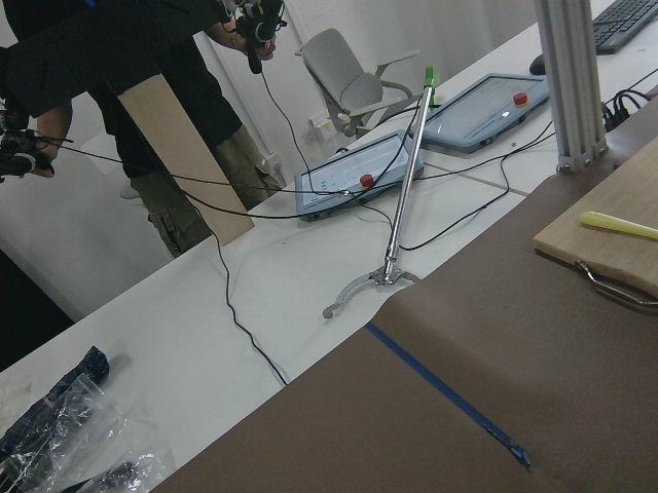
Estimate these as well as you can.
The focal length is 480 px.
3D dist the point at x=217, y=135 to the point at x=182, y=74 = 18.9 centimetres
the point at x=561, y=250 camera distance = 54.5 centimetres
depth margin the point at x=217, y=135 over the point at x=206, y=433 = 71.2 centimetres
the point at x=358, y=352 depth from viewpoint = 56.9 centimetres
